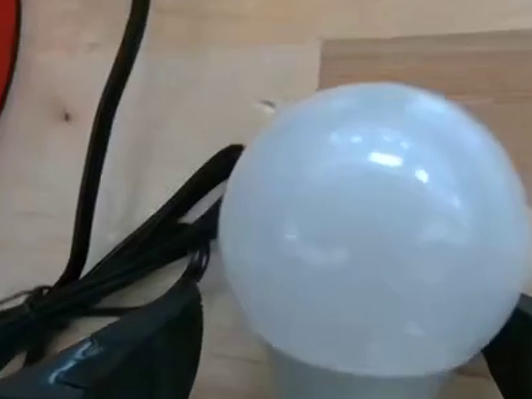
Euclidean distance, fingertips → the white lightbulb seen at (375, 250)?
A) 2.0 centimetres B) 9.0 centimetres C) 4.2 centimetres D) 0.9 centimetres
C) 4.2 centimetres
